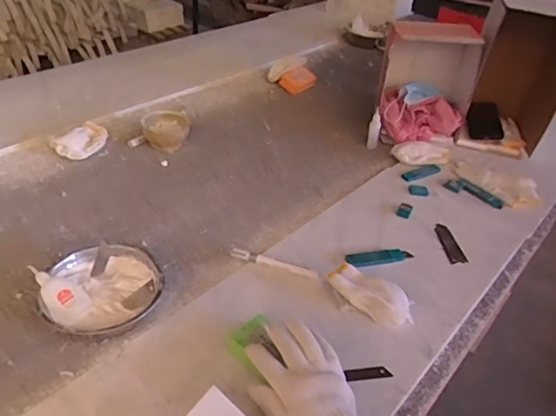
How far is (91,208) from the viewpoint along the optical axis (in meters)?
0.857

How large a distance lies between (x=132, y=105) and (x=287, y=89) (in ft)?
1.335

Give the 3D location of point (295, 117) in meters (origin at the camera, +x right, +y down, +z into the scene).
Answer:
(0.044, -0.224, 1.225)

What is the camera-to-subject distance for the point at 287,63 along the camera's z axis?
53.49 inches

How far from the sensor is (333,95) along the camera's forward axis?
1.371 meters

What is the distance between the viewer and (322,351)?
1.934ft

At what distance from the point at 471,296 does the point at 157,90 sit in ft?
3.050

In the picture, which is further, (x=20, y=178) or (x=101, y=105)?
(x=101, y=105)

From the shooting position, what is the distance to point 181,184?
0.944m

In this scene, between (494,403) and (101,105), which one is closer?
(101,105)

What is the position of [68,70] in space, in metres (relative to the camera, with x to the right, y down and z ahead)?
(-0.528, -0.348, 1.242)

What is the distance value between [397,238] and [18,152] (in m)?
0.754

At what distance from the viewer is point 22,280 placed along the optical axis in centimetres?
71.6

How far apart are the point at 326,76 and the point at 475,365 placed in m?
1.126

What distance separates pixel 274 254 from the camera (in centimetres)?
81.6

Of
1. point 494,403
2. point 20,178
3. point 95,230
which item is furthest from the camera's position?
point 494,403

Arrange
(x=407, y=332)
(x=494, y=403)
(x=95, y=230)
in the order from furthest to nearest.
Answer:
(x=494, y=403) → (x=95, y=230) → (x=407, y=332)

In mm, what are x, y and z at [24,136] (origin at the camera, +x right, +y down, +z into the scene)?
(-526, -149, 1023)

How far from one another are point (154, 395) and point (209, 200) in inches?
15.94

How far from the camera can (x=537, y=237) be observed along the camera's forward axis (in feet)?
3.150

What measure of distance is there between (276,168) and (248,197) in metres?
0.114

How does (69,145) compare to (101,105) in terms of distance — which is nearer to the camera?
(69,145)

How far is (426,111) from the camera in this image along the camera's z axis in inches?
45.69
